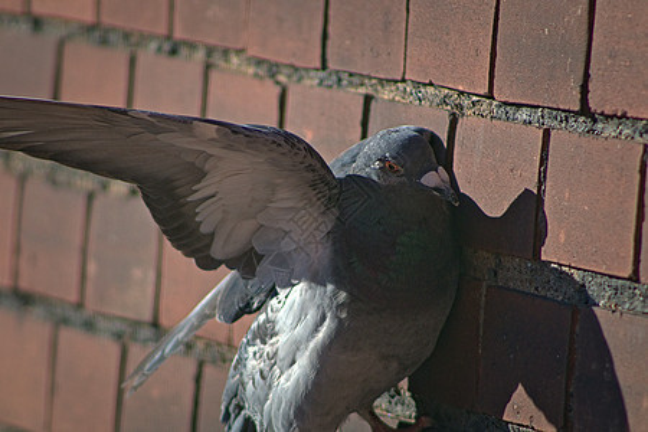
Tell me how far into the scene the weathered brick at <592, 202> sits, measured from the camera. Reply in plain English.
Approximately 42.6 inches.
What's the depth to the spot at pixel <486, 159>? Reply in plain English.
About 45.4 inches from the camera.
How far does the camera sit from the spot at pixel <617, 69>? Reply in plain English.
It's 41.8 inches away.
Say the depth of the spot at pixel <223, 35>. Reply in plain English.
It's roughly 53.5 inches from the lens.
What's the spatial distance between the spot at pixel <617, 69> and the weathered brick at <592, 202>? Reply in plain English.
Best guess: 3.8 inches.
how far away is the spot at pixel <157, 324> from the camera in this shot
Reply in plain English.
Roughly 57.4 inches from the viewpoint.
